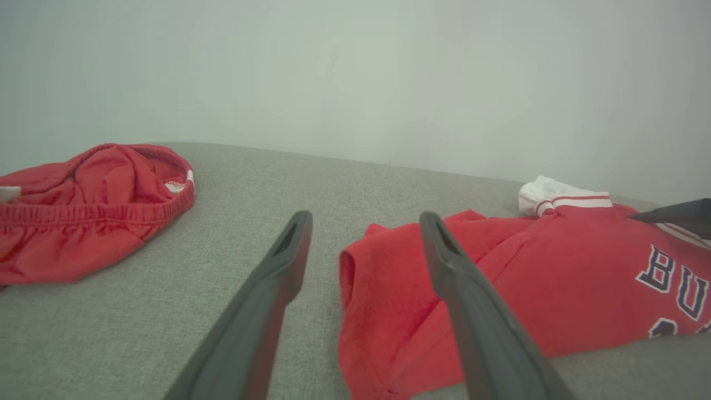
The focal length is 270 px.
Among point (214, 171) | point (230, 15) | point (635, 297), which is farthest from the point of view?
point (230, 15)

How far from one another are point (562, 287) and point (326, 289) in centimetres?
18.5

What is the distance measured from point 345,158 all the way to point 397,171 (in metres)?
0.23

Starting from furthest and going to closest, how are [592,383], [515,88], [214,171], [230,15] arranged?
[515,88]
[230,15]
[214,171]
[592,383]

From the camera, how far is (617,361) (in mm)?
193

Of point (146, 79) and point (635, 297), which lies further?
point (146, 79)

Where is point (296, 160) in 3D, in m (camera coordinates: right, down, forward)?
(-0.089, -0.076, 0.398)

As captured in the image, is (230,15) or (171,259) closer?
(171,259)

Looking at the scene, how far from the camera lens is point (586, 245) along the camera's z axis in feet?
0.75

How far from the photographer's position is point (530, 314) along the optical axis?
0.20m

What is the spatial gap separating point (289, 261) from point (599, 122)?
81.5 cm

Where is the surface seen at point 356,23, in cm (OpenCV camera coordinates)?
(0.1, -34.9, 48.9)

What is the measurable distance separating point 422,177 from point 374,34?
305mm

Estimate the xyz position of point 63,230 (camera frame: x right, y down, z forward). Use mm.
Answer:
(-220, 14, 190)

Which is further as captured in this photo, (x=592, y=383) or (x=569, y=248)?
(x=569, y=248)

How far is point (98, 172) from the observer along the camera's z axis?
24.9 cm

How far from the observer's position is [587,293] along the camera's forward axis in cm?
20.5

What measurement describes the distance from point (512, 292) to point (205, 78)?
625 mm

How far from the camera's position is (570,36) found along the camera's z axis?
0.51m

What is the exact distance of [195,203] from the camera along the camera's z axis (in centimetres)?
27.6

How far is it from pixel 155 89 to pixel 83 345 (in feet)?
1.83

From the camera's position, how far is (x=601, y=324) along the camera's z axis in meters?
0.20

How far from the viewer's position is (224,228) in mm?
249
